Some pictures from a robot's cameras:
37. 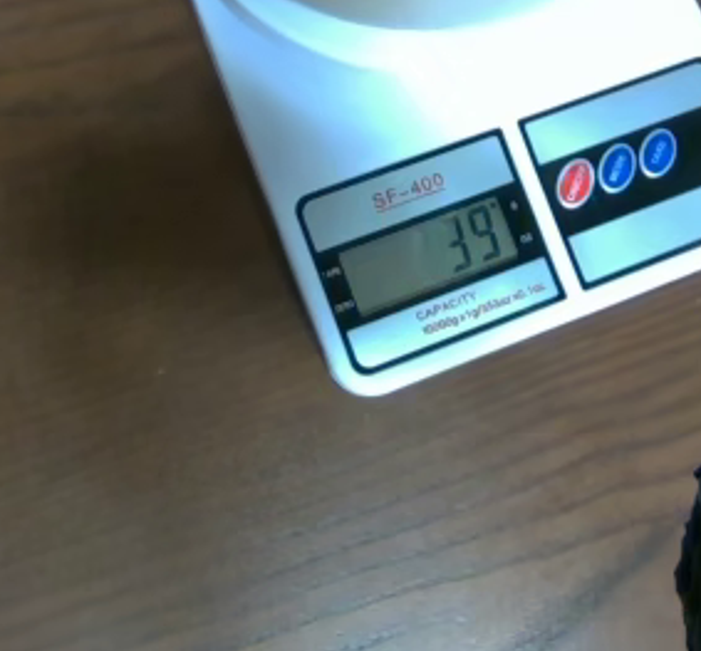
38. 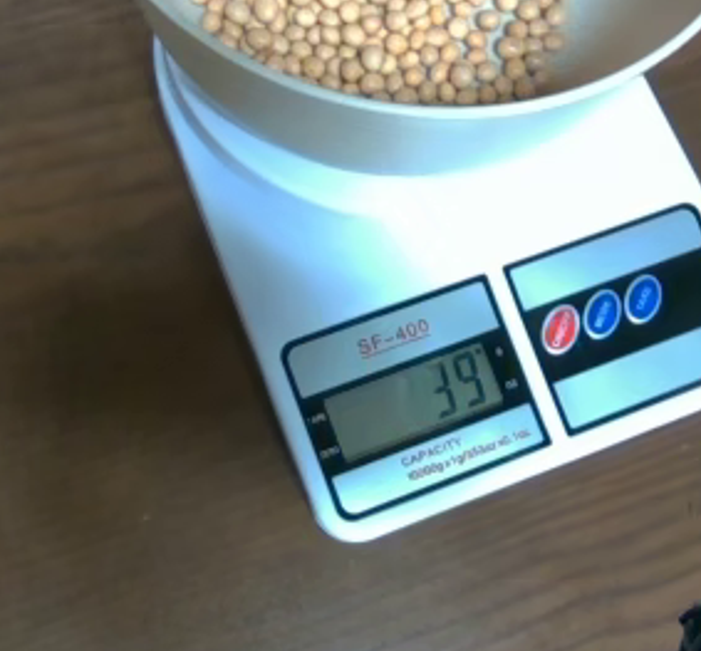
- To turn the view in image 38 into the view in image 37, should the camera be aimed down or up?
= down
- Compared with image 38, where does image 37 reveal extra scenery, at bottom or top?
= bottom
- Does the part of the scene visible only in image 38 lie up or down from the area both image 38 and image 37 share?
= up
